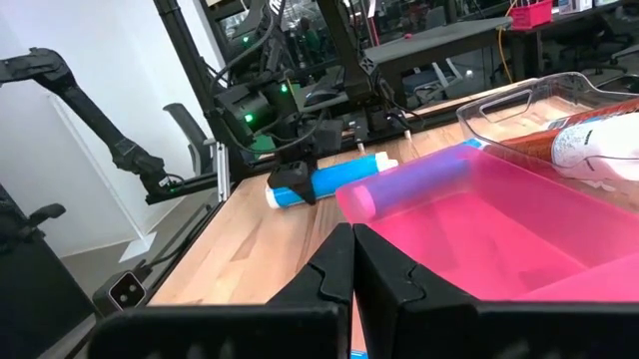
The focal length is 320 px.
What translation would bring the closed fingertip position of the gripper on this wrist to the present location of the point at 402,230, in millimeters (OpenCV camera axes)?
(87, 46, 296)

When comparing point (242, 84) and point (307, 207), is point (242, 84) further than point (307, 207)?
No

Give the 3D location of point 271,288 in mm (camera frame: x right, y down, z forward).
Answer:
(-64, 129, 381)

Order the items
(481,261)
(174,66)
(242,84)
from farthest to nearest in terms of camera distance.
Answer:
(174,66) → (242,84) → (481,261)

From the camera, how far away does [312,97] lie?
1.126 metres

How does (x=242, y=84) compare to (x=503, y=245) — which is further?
(x=242, y=84)

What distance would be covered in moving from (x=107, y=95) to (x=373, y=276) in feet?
10.658

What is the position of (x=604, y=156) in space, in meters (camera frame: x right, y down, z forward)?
(0.207, -0.017, 0.237)

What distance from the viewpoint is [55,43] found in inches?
92.09

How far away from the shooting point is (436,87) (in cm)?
311.1

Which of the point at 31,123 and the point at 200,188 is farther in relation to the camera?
the point at 31,123

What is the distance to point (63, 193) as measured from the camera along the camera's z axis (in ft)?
8.659

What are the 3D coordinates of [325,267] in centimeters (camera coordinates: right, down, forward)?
(0.0, 2.0, 7.2)

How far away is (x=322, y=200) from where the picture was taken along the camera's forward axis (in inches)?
21.93

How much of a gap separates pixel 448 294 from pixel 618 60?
157.13 inches

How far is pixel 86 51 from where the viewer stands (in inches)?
100.30

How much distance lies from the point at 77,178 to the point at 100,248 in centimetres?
77.2

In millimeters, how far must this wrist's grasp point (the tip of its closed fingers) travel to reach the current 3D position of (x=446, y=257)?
266

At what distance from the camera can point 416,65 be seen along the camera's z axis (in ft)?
3.122

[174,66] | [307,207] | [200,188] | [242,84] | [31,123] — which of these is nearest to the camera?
[242,84]

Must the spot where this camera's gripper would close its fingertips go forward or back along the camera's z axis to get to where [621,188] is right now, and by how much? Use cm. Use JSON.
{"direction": "forward", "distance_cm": 12.4}

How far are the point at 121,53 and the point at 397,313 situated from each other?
3.528 metres

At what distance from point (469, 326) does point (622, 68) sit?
12.645ft

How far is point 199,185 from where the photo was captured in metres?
0.817

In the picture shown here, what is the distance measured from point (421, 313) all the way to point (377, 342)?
27mm

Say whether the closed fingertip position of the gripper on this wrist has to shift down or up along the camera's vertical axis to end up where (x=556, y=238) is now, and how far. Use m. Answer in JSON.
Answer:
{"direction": "down", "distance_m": 0.038}

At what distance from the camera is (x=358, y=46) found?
647 mm
